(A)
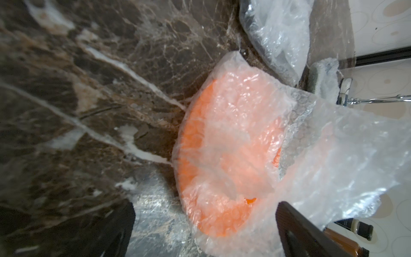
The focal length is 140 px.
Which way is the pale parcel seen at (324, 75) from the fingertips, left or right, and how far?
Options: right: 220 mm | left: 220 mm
right: 220 mm
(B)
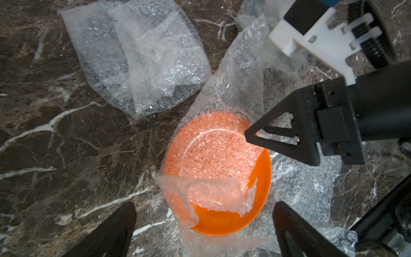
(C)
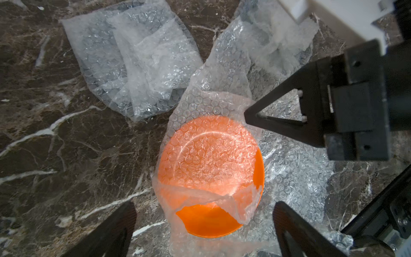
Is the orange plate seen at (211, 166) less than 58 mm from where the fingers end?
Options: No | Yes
No
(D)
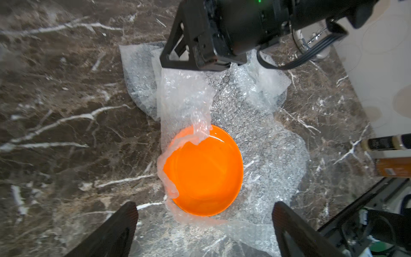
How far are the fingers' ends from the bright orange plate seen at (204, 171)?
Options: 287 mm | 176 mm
176 mm
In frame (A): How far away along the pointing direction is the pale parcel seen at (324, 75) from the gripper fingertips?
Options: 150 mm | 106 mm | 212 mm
212 mm
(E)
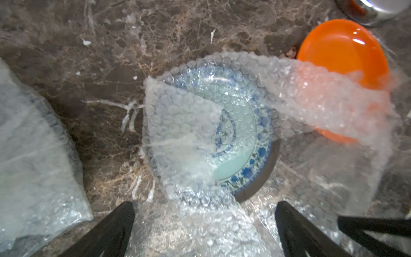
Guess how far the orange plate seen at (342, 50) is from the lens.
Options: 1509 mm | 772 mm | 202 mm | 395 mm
202 mm
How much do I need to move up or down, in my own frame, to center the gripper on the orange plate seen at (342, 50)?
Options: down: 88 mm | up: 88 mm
up: 88 mm
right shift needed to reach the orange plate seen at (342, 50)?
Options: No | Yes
Yes
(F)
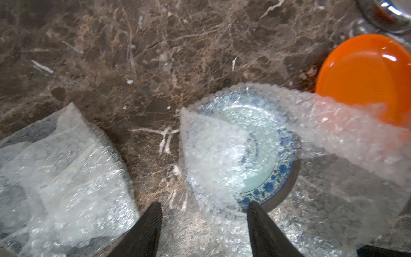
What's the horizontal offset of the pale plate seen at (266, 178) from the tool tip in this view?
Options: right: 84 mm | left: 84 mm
right: 84 mm
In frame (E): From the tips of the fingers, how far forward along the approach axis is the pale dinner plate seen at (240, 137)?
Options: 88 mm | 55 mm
88 mm
